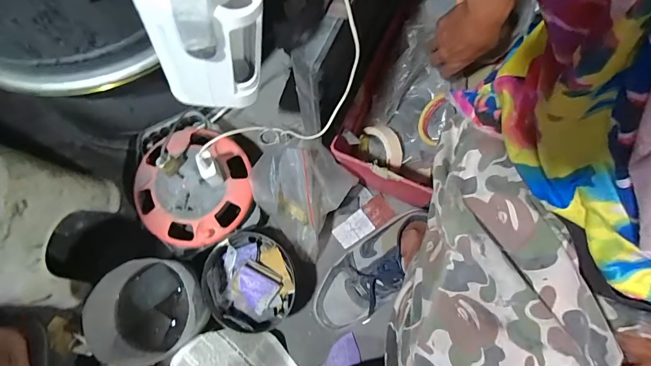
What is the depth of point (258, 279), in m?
0.59
